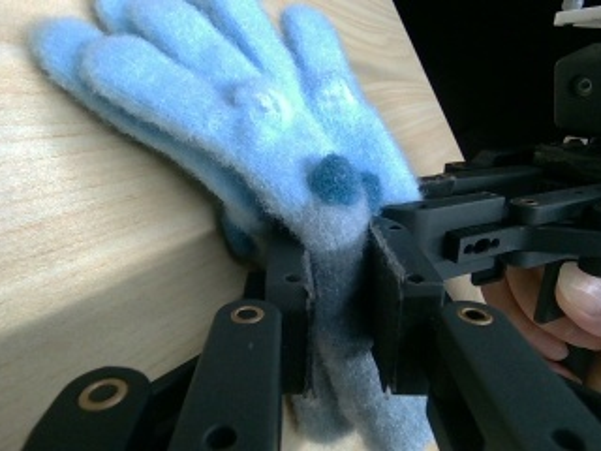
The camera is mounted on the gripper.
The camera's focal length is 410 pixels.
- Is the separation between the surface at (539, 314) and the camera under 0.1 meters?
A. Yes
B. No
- B
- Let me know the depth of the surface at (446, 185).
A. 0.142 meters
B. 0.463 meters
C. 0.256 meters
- A
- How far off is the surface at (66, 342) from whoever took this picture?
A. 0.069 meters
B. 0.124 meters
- A
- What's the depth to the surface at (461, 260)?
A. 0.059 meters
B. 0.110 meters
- B
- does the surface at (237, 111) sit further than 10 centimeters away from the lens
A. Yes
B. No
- B
